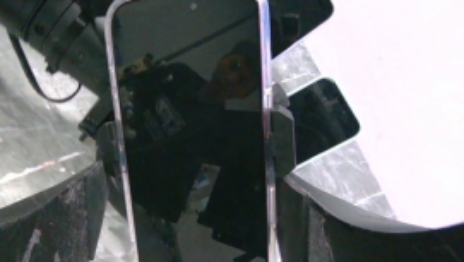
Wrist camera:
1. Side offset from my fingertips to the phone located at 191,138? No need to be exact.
right: 1 millimeter
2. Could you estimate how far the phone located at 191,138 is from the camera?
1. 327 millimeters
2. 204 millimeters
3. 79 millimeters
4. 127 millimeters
4. 127 millimeters
